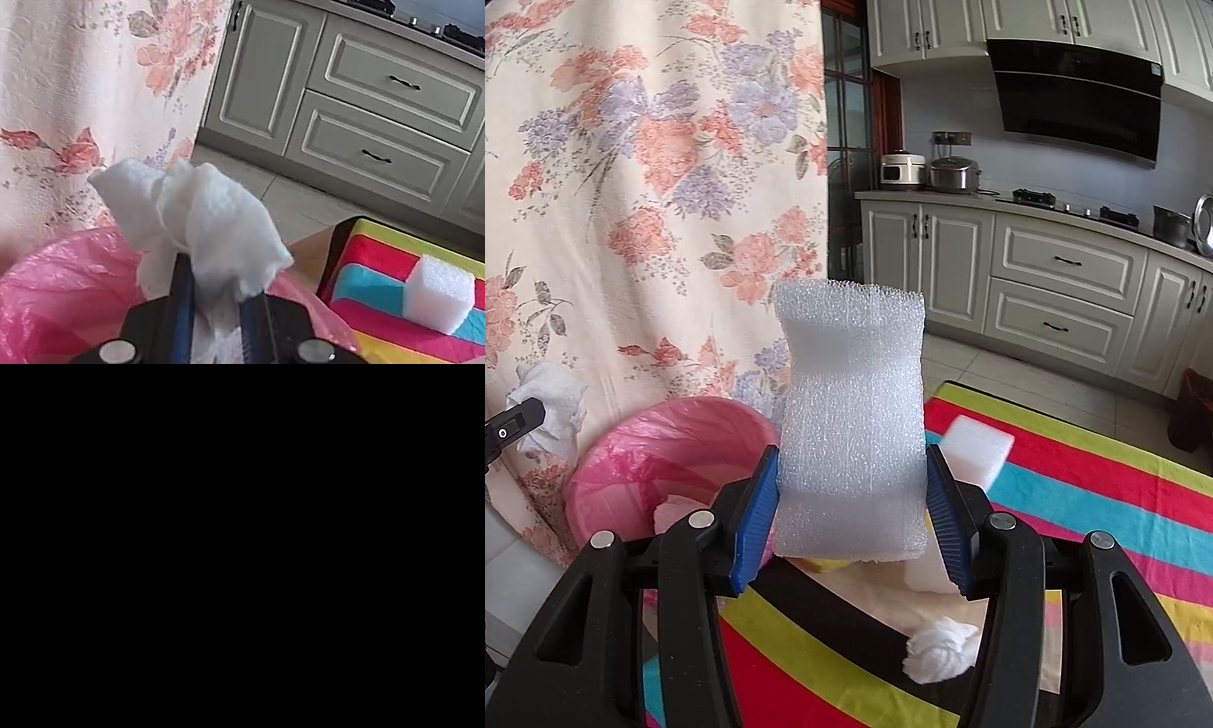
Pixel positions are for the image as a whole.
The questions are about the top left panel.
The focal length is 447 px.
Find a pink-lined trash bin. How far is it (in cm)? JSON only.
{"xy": [47, 312], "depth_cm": 32.4}
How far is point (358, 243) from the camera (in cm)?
53.5
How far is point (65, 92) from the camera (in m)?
0.313
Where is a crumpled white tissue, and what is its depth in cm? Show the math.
Location: (198, 218)
Edge pixels: (137, 280), (269, 212)
Apparent size = sqrt((269 - 137)^2 + (280 - 212)^2) = 148 px
True size ≈ 4.2 cm
Distance from the camera = focal length * true size / apparent size = 447 * 4.2 / 148 = 12.7 cm
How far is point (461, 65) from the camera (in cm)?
150.1
